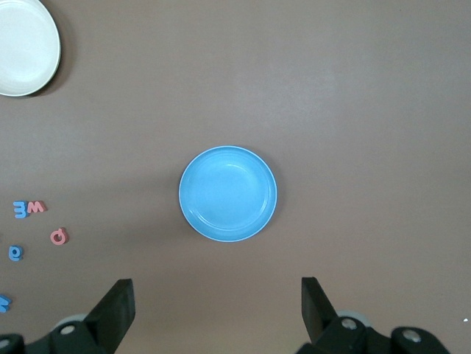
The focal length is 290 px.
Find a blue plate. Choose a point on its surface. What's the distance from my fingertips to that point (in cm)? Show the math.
Where the fingertips would meet: pixel (218, 282), depth: about 16.4 cm
Blue plate: pixel (229, 193), depth: about 59.4 cm
Ahead = object depth - fingertip depth = 59.4 - 16.4 = 43.0 cm
Right of the fingertips: about -0.5 cm
Down from the fingertips: about -2.8 cm
Total distance = sqrt(ahead^2 + right^2 + down^2) = sqrt(43.0^2 + (-0.5)^2 + (-2.8)^2) = 43.1 cm
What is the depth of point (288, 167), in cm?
58.7
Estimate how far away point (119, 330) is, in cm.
13.1
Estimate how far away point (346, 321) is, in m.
0.105
